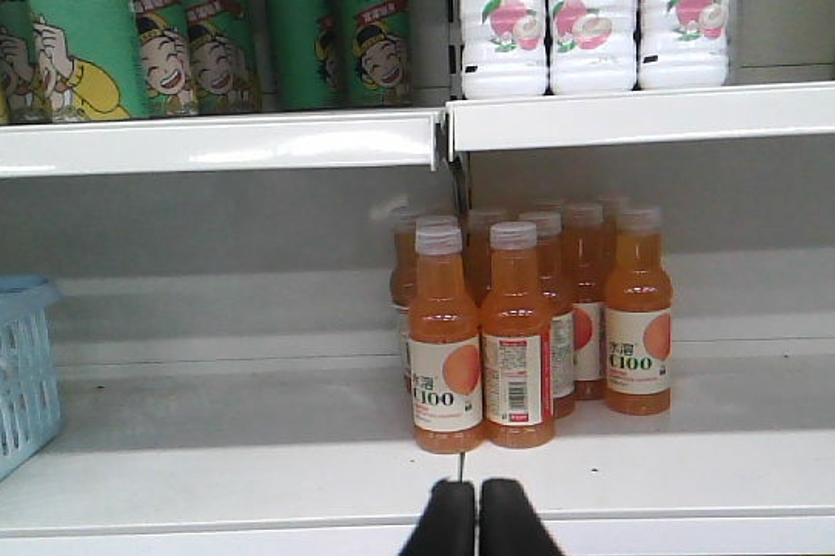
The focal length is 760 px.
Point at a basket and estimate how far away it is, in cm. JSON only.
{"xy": [20, 401], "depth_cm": 68.0}
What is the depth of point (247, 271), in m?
0.872
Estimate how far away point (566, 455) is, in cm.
66.1
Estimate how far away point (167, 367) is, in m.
0.900
